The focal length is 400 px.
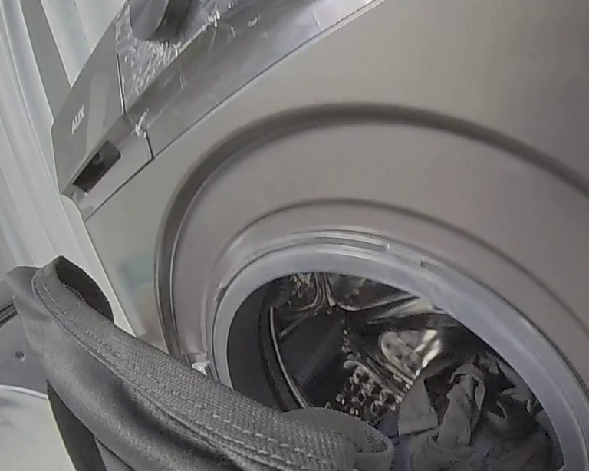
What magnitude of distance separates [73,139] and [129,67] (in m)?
0.146

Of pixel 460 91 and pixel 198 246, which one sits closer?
pixel 460 91

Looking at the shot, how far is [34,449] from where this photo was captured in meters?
0.333

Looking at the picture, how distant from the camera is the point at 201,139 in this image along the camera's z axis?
0.254 metres

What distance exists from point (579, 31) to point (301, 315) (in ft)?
1.829

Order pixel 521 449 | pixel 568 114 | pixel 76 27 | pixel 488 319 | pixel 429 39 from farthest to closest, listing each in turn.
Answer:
pixel 76 27
pixel 521 449
pixel 488 319
pixel 429 39
pixel 568 114

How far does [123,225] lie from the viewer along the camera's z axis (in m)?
0.371

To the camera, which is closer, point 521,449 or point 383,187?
point 383,187

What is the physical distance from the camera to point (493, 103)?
0.469 feet

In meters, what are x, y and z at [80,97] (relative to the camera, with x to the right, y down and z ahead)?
(-0.207, -0.135, 0.353)

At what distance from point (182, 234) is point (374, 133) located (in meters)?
0.194

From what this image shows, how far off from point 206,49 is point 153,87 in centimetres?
5.9

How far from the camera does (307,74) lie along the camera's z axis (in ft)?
0.623

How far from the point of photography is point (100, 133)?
0.324m

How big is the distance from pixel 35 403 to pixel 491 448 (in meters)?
0.475

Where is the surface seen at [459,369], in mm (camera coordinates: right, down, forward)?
(191, 155, 422)

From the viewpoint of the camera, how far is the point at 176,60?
0.234 meters

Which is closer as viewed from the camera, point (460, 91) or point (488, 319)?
point (460, 91)

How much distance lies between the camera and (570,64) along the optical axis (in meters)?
0.119

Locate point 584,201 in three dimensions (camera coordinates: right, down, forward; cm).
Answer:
(11.4, -1.5, 13.3)

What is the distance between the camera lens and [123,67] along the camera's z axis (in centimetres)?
28.2

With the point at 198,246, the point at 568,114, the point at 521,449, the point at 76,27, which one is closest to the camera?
the point at 568,114

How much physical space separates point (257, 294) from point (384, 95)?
0.187m
